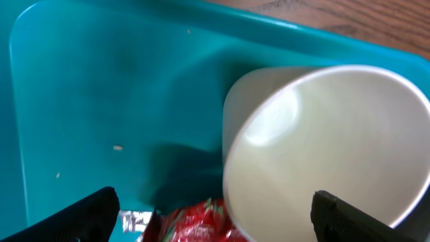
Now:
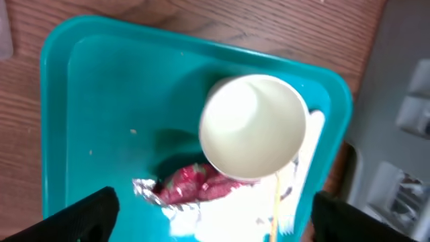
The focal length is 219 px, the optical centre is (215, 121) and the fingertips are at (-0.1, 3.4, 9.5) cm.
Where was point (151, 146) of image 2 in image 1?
[145, 168]
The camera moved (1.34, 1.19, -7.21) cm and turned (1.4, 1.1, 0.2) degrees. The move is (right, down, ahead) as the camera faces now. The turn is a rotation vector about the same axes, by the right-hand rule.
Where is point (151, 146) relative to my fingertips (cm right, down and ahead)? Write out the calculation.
Same point in image 1: (145, 168)
Lens distortion: small
Corrected for the turn = (145, 168) rotated by (-1.4, -1.1, -0.2) degrees = (140, 174)
Disparity in y = 174 - 146 = 28 px
Pixels from centre = 174 - 121 = 53 px
Depth = (focal length * move down - pixels from centre * move ahead) / disparity = (219 * 1.19 - 53 * (-7.21)) / 28 = (260.61 - (-382.13)) / 28 = 642.74 / 28 = 23.0 cm
Right of the camera = (x - centre x) * depth / focal length = (151 - 215) * 23.0 / 219 = -6.7 cm
Down from the camera = (y - centre y) * depth / focal length = (146 - 121) * 23.0 / 219 = 2.6 cm
From the fingertips = (right, down, depth) - fingertips = (-6.7, 2.6, 23.0) - (-0.1, 3.4, 9.5) = (-6.6, -0.8, 13.5) cm
Would the fingertips close on that exact spot? no
